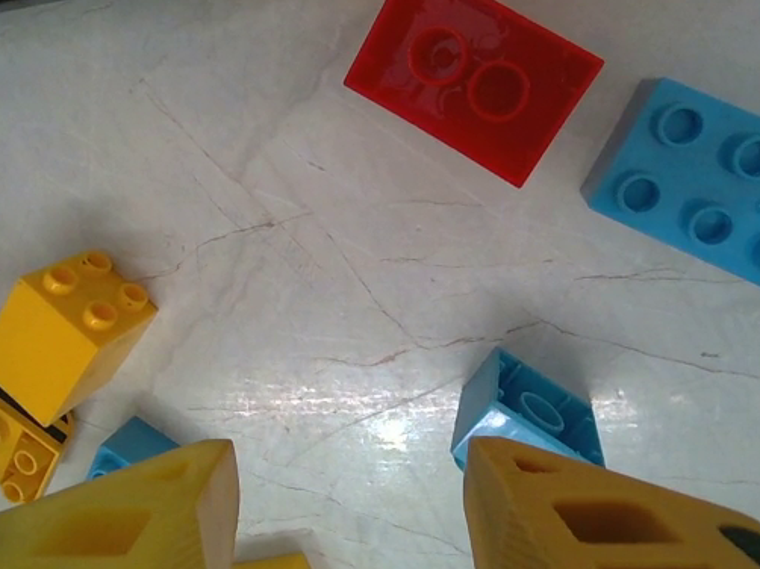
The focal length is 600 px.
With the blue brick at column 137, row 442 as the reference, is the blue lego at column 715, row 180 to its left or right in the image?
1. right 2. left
1.
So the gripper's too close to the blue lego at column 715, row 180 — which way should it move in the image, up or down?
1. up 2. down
2.
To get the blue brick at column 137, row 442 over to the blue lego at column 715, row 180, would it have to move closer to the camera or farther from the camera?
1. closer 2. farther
1.
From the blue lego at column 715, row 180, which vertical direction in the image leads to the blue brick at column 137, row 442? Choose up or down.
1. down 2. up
1.
